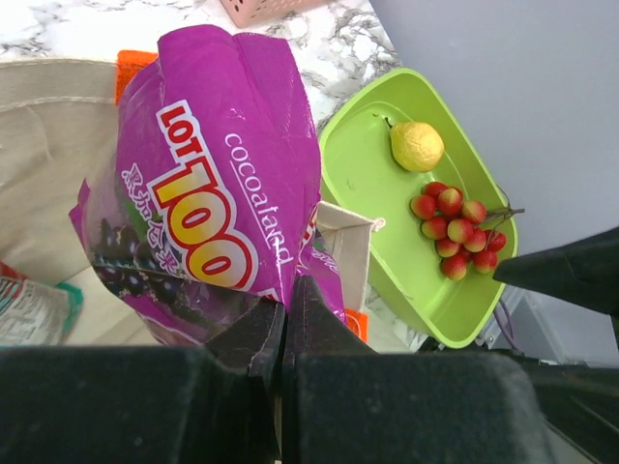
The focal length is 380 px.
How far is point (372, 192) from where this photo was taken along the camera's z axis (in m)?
0.57

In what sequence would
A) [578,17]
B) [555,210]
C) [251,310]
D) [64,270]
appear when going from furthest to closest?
[555,210] → [578,17] → [64,270] → [251,310]

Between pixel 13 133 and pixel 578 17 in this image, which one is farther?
pixel 578 17

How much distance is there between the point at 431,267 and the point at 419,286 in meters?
0.04

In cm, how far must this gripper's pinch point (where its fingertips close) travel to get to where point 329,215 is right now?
9.1

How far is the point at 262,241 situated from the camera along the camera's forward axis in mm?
113

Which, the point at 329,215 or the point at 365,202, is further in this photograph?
the point at 365,202

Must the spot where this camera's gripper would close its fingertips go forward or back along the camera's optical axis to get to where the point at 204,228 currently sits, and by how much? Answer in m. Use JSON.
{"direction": "back", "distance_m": 0.032}

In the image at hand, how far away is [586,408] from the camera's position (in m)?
0.17

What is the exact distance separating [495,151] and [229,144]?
0.66 metres

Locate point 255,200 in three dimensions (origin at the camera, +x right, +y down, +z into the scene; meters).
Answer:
(-0.017, -0.011, 0.114)

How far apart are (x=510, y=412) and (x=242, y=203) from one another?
0.311 feet

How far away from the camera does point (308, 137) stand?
0.431ft

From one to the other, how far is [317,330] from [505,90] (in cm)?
64.7

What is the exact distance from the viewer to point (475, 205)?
0.57m

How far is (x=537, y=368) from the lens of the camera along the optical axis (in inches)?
7.27

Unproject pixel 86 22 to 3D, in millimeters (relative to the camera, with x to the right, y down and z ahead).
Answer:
(-238, -226, 396)

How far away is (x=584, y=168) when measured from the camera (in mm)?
585

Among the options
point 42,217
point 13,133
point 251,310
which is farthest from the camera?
point 42,217

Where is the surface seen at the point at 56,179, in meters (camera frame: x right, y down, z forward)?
(-0.157, -0.035, 0.230)

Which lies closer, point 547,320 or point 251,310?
point 251,310

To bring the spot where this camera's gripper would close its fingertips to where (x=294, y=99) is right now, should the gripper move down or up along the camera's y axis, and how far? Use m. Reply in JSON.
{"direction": "up", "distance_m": 0.067}

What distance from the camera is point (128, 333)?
0.36 metres

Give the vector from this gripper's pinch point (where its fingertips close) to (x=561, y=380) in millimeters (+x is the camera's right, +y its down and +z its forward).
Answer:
(122, 48, 25)

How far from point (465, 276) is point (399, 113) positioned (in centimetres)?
28.8

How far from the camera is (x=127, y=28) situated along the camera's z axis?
417 mm

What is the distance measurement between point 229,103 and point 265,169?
2.4 centimetres
